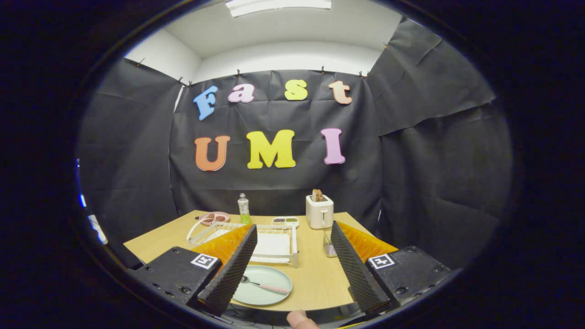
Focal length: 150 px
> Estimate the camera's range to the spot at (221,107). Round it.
102 cm
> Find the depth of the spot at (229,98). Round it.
102 cm
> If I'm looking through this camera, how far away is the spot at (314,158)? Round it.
108 cm
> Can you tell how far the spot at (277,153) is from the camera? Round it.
106 cm
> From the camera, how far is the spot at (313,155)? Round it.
108 cm
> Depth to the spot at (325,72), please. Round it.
111 cm
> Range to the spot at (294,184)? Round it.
106 cm
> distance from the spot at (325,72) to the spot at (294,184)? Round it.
123 cm
